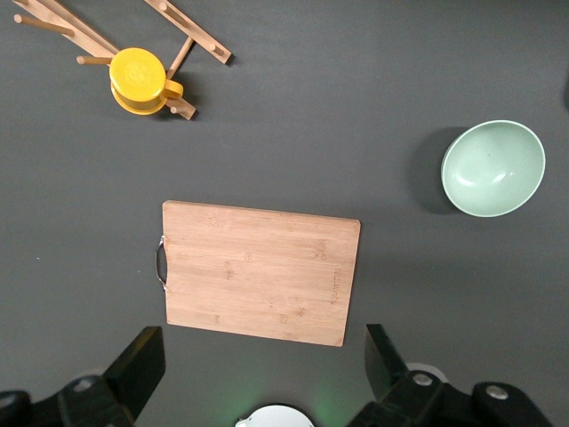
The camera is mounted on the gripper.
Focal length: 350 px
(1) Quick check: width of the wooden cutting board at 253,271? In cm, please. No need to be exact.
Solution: 32
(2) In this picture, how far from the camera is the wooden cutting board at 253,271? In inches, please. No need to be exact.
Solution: 24
